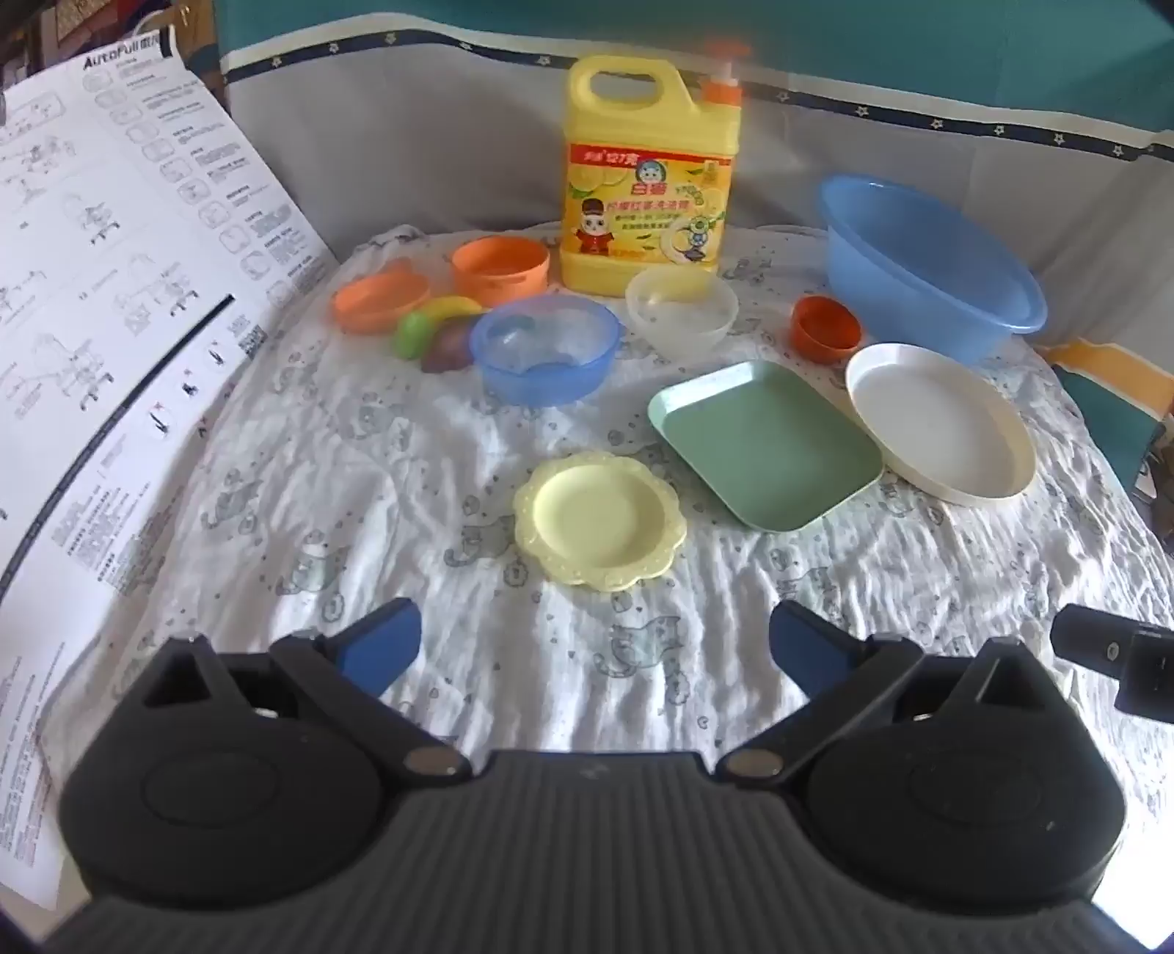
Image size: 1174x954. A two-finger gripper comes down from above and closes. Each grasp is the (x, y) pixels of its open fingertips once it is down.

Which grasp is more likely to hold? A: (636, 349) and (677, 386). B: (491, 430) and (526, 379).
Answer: B

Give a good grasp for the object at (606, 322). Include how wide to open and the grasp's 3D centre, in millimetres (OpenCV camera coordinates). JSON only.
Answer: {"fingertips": [[451, 360], [531, 364]], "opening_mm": 62, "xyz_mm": [-75, -81, 397]}

